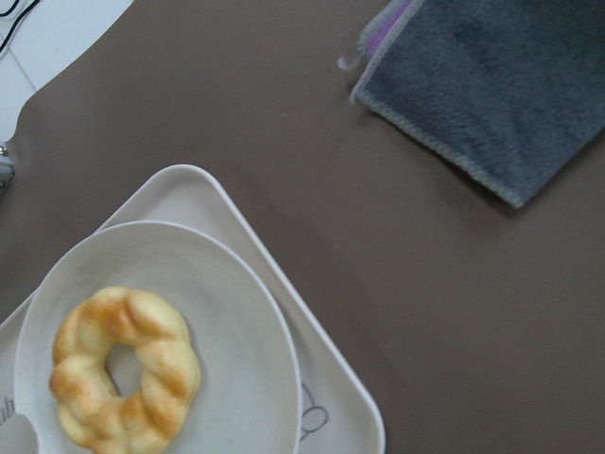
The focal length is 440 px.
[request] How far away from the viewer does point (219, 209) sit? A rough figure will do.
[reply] I'd estimate 28 centimeters.
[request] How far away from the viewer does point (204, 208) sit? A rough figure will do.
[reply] I'd estimate 28 centimeters.
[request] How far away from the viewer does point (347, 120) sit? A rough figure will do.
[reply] I'd estimate 26 centimeters.
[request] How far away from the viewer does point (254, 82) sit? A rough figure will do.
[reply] I'd estimate 28 centimeters.
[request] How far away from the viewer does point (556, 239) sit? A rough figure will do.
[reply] I'd estimate 22 centimeters.
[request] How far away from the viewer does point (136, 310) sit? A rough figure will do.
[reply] I'd estimate 26 centimeters.
